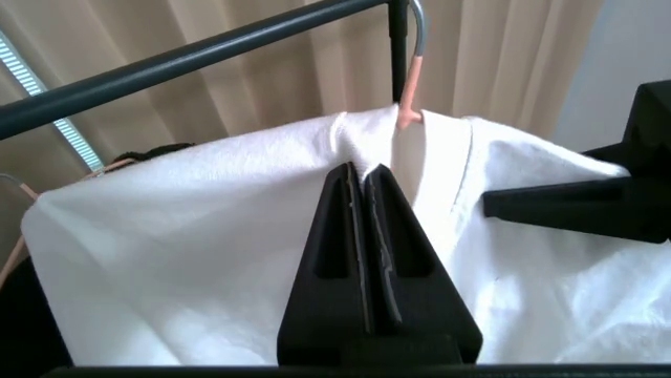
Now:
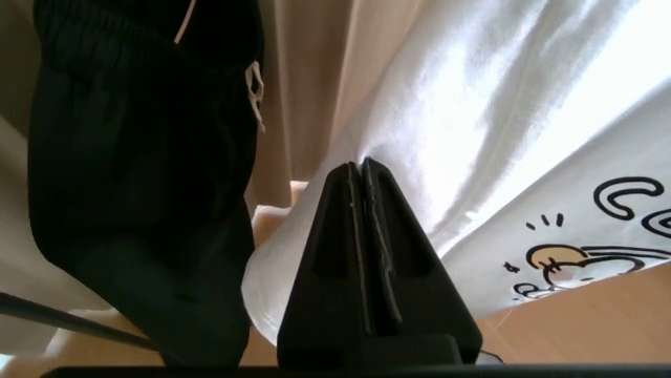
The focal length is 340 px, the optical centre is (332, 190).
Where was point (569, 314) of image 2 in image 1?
out of view
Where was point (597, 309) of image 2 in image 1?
out of view
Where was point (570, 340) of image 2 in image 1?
out of view
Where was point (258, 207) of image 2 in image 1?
hidden
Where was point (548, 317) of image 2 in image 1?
out of view
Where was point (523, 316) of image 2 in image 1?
out of view
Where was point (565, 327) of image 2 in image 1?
out of view
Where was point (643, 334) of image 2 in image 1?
out of view
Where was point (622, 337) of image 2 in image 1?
out of view
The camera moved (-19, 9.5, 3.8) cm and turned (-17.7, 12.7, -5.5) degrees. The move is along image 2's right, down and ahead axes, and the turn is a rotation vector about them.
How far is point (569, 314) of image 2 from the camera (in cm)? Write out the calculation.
Match in image 1: out of view, so can't triangulate
Estimated depth ≈ 120.3 cm
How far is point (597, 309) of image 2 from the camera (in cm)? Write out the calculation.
Match in image 1: out of view, so can't triangulate
Estimated depth ≈ 121.8 cm
